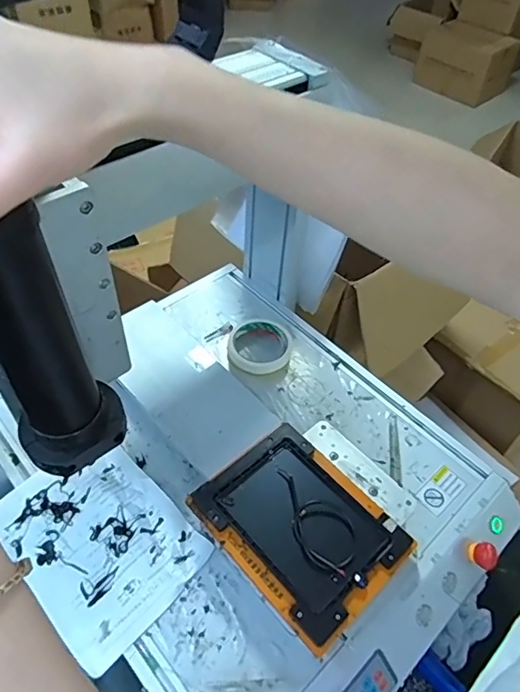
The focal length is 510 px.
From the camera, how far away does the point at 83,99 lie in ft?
0.694

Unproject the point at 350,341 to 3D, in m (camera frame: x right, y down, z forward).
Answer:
(0.159, -0.009, 0.894)

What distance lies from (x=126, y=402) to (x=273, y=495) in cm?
25.2

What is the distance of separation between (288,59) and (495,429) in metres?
1.295

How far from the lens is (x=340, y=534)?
52.8 centimetres

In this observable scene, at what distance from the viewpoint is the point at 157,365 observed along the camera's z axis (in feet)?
2.303

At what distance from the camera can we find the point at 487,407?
150.0 cm

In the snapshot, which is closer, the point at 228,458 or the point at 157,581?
the point at 157,581

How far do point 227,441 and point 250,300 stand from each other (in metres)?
0.288

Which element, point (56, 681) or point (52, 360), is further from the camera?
point (52, 360)

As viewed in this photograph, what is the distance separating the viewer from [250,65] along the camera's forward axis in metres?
0.588

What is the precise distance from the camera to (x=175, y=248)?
3.518 feet

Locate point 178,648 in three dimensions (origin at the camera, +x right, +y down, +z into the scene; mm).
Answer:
(-81, 301, 505)

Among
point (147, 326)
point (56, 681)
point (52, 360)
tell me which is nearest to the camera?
point (56, 681)

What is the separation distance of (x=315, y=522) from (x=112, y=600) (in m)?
0.225

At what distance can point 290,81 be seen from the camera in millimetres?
570

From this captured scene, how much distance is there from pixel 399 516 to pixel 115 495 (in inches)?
12.79

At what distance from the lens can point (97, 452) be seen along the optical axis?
40.6 cm

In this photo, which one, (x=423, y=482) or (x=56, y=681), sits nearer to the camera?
(x=56, y=681)

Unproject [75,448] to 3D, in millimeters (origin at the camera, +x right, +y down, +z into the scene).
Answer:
(-144, 80, 398)

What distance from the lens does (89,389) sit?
1.275ft

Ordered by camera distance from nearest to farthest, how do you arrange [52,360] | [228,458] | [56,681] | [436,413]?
[56,681] → [52,360] → [228,458] → [436,413]

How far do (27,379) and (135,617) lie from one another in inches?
12.34
